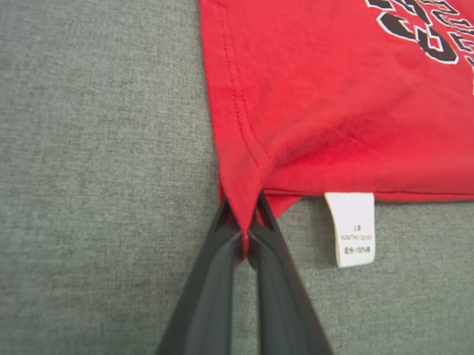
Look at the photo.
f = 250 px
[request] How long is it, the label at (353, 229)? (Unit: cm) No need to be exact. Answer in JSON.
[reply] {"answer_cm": 3}
